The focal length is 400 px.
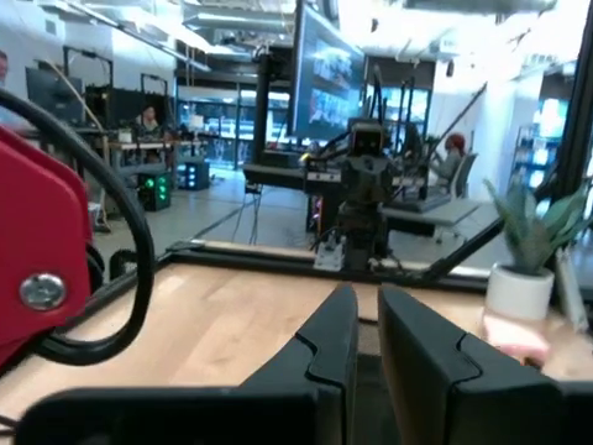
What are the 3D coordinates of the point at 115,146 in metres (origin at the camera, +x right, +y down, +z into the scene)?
(-1.888, -0.797, 4.339)

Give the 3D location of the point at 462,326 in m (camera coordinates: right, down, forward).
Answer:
(0.257, 0.161, 0.597)

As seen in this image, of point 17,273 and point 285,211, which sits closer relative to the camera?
point 17,273

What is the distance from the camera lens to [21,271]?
6.7 cm

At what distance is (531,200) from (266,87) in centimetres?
104.1

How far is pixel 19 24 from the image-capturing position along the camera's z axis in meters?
4.46

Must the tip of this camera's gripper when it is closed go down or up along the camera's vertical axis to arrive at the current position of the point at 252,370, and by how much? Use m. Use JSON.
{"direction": "down", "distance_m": 0.147}

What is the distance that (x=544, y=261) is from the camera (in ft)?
2.14

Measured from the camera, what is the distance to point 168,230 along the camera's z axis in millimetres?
4093

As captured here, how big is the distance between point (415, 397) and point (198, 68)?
572.3 centimetres

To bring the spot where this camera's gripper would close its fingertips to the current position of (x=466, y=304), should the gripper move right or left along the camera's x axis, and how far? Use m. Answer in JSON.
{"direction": "right", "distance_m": 0.281}

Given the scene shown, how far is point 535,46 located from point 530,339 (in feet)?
16.97

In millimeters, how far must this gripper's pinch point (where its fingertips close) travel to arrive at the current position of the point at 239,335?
452

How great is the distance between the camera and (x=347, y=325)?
0.08 m

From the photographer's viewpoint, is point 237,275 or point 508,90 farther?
point 508,90

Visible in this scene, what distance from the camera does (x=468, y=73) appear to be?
4.79 meters

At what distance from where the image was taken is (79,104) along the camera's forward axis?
4.16 meters

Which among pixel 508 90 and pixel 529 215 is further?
pixel 508 90

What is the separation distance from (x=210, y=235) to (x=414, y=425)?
3988 mm

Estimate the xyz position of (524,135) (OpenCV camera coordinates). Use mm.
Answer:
(2774, -1060, 4660)

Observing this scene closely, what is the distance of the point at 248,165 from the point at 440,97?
13.679ft

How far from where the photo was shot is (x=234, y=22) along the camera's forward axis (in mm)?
5203

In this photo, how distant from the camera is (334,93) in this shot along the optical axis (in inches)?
63.06

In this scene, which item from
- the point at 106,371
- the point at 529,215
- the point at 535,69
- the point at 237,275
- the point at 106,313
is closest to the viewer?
the point at 106,371

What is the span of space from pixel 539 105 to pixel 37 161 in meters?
5.59

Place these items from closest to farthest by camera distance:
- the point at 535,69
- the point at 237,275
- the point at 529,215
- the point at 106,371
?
1. the point at 106,371
2. the point at 529,215
3. the point at 237,275
4. the point at 535,69

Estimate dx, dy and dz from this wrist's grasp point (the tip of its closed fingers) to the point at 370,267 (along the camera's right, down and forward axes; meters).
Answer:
(0.127, 0.068, 0.666)
